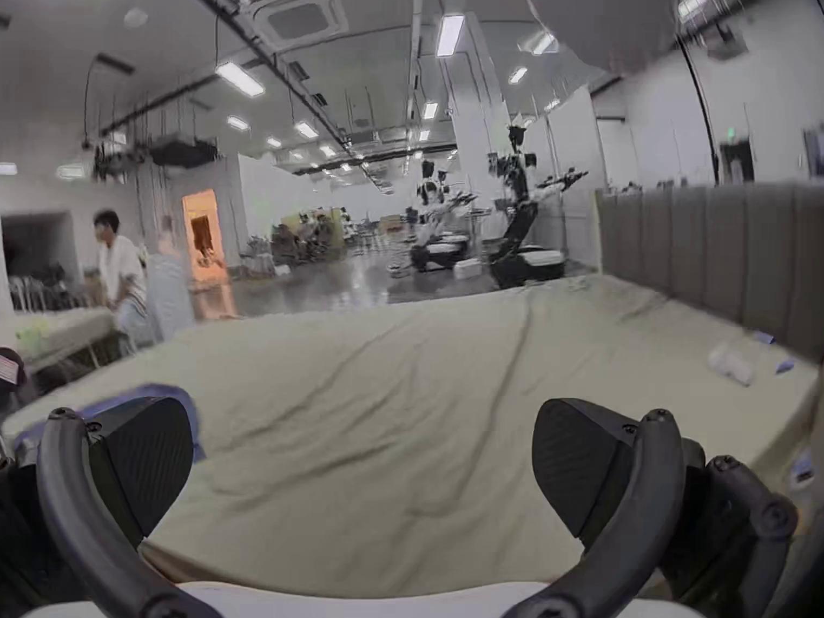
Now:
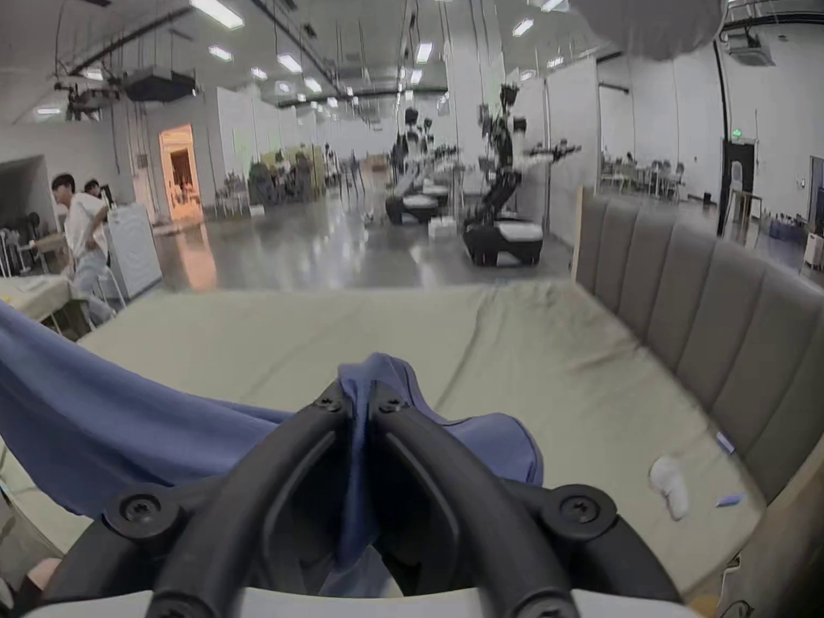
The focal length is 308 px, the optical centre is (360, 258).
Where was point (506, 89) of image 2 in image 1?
[513, 129]
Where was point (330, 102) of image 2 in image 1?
[343, 167]
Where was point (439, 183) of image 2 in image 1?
[457, 232]
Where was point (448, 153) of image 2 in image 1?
[464, 200]
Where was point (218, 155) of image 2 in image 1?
[241, 218]
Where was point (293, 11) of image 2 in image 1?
[306, 81]
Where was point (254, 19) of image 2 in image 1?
[272, 88]
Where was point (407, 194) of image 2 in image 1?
[429, 243]
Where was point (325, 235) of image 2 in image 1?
[350, 290]
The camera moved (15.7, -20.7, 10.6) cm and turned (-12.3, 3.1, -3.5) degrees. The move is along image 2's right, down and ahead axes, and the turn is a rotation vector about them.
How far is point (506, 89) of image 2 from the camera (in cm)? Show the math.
Same point in image 1: (513, 129)
Lens distortion: too large to triangulate
Estimated depth ≈ 218.4 cm
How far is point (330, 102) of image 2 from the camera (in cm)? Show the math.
Same point in image 1: (343, 167)
Lens distortion: too large to triangulate
Estimated depth ≈ 753.5 cm
